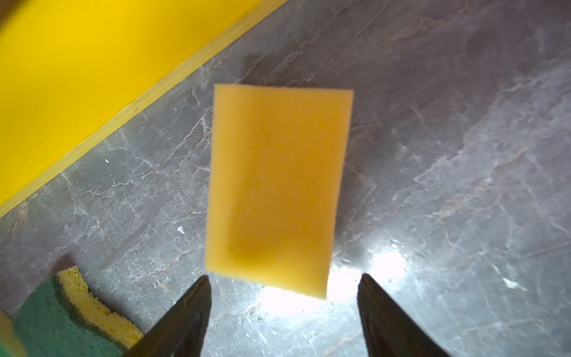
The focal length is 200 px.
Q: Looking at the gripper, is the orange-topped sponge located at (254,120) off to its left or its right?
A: The answer is left.
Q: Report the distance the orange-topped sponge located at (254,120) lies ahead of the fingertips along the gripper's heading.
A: About 3.9 cm.
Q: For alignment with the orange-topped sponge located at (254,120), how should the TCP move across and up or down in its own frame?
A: Go 1.5 cm to the left and 6.5 cm up.
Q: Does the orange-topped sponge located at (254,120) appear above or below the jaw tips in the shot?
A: In the shot, the orange-topped sponge located at (254,120) is above the jaw tips.
